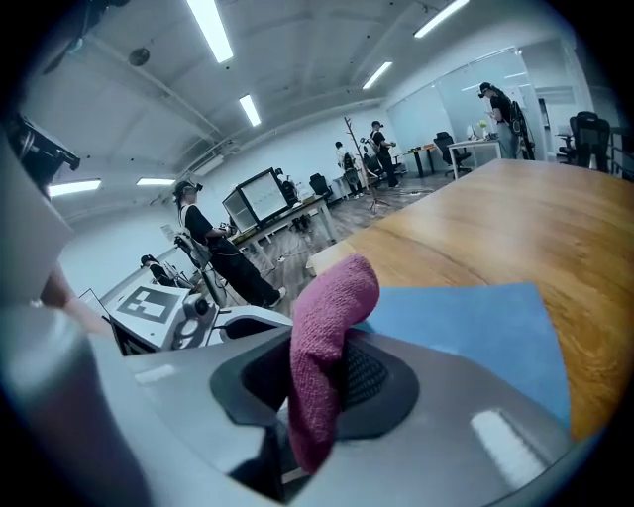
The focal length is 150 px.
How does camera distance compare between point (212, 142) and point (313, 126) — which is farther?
point (313, 126)

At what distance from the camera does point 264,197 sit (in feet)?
4.591

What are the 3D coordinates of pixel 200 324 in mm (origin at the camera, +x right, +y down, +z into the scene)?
(-124, 76, 128)

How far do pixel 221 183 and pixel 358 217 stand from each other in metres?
4.323

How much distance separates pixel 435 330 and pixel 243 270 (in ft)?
5.126

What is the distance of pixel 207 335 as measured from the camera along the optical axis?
12.6 centimetres

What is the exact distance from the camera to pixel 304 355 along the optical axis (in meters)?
0.071

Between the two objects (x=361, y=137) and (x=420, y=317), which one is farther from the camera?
(x=361, y=137)

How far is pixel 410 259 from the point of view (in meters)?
0.203

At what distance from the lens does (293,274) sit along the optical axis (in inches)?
79.35

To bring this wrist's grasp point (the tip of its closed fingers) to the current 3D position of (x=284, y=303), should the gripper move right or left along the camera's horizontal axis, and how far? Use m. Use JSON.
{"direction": "left", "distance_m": 0.340}

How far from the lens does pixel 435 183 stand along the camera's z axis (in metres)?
2.567

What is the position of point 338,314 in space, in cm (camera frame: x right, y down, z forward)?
(1.2, 3.3, 7.7)

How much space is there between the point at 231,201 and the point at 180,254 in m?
3.613

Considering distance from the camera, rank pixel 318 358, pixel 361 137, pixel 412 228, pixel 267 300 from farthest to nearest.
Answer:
pixel 361 137, pixel 267 300, pixel 412 228, pixel 318 358

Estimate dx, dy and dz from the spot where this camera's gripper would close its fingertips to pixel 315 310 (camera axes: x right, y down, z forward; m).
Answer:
(0.006, -0.022, -0.027)

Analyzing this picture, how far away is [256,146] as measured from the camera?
3836mm

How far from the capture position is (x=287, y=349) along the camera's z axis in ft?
0.256

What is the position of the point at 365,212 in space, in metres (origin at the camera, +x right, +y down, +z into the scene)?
(0.959, -0.823, 2.836)

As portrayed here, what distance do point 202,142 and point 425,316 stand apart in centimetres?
513.7

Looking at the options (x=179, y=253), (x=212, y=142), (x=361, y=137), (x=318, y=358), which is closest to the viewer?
(x=318, y=358)

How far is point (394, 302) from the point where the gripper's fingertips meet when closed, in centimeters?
9.7

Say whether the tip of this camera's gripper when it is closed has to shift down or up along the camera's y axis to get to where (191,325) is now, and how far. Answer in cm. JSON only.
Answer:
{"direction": "down", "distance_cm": 2.1}

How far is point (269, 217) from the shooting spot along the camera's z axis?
4.775ft

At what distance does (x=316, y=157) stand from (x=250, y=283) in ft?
14.373

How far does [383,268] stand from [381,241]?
88mm

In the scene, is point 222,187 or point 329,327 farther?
point 222,187
